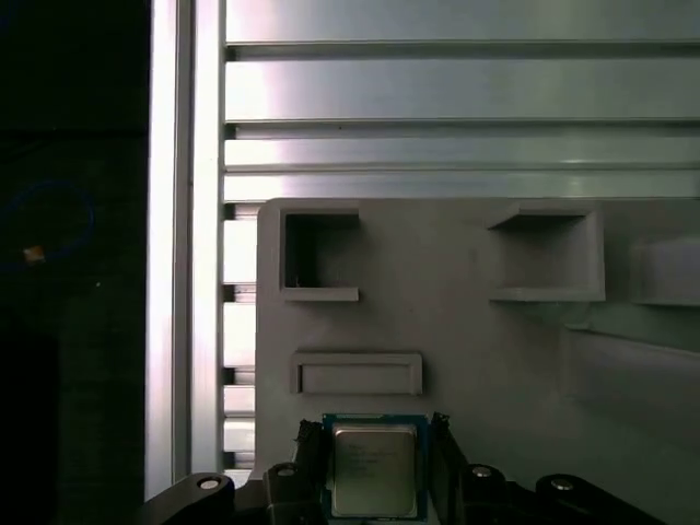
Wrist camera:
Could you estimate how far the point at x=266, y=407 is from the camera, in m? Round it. 0.20 meters.
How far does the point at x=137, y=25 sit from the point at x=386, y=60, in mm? 1163 millimeters.
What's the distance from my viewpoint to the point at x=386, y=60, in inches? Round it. 9 inches.
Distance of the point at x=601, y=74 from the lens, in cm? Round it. 22 centimeters.
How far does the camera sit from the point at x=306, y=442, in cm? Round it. 14 centimeters.
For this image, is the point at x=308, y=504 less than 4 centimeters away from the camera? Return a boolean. False
